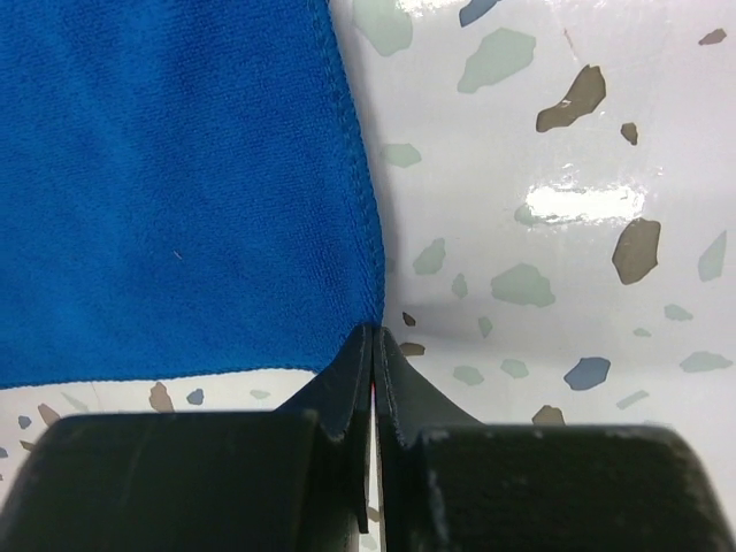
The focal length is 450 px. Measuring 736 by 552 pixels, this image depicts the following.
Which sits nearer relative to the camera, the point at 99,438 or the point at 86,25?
the point at 99,438

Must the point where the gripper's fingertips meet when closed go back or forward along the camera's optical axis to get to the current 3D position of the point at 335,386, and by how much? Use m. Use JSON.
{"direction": "back", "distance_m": 0.056}

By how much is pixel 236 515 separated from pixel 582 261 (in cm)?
12.9

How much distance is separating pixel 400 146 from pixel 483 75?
0.029 metres

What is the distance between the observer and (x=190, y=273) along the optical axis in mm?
163

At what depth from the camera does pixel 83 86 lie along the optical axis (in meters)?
0.140

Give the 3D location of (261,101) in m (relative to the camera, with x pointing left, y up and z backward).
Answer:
(0.033, 0.053, -0.130)

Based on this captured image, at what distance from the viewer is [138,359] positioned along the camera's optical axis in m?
0.188

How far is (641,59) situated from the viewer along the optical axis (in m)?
0.109

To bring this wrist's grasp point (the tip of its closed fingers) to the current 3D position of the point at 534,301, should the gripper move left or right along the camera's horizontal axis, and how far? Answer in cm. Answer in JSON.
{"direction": "right", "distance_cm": 5.2}

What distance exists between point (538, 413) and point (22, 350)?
0.728 feet

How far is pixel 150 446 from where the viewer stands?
0.032 metres

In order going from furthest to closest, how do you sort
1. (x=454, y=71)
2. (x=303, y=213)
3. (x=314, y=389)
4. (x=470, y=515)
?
(x=303, y=213)
(x=454, y=71)
(x=314, y=389)
(x=470, y=515)

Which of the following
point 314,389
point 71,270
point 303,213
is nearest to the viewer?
point 314,389

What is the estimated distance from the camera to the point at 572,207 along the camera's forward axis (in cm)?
12.9

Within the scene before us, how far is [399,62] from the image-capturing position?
0.121m

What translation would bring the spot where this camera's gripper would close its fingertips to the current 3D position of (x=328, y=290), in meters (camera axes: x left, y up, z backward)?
(0.015, 0.015, -0.002)

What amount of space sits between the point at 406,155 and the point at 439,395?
0.072m

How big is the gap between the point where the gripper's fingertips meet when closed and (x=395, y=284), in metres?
0.019

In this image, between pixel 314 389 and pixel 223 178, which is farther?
pixel 223 178

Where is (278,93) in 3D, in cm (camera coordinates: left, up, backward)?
(2.8, 5.4, -12.8)

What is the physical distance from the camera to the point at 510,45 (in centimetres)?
11.4

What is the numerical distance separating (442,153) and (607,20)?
5.0 cm

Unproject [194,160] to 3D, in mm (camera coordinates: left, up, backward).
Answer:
(58, 39, -144)

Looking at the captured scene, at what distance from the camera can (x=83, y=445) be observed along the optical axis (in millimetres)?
32

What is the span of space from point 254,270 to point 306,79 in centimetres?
6.5
